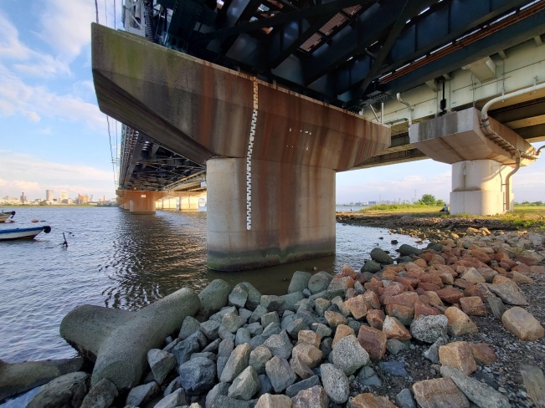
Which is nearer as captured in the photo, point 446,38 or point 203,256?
point 446,38

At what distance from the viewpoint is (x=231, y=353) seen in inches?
140

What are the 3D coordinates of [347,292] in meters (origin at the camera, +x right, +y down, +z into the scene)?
(1.41, 1.66, 4.88)

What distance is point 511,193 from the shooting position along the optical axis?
71.1ft

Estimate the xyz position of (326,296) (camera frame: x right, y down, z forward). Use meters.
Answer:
(1.08, 1.84, 5.19)

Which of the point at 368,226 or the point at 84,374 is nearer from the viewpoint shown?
the point at 84,374

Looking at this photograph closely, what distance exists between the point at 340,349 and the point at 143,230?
26.5 m

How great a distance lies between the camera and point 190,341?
4120 millimetres

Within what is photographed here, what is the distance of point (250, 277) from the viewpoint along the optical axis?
834 cm

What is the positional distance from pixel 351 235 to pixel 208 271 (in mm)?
12205

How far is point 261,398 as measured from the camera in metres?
2.51

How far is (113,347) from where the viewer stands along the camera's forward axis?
148 inches

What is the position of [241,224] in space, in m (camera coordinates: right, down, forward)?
(-1.04, 0.71, 8.96)

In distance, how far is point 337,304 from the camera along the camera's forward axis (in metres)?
4.48

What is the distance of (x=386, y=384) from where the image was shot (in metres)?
2.67

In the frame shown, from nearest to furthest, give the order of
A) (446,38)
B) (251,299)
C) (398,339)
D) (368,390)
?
(368,390) → (398,339) → (251,299) → (446,38)

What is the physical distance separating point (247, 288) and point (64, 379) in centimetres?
346

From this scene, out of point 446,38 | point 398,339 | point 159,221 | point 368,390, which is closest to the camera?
point 368,390

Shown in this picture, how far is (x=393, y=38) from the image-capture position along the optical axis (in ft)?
21.3

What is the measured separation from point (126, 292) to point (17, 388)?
3822mm

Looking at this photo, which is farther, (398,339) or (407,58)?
(407,58)

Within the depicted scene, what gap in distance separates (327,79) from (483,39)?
5.11 meters

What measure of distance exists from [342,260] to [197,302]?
6806 mm
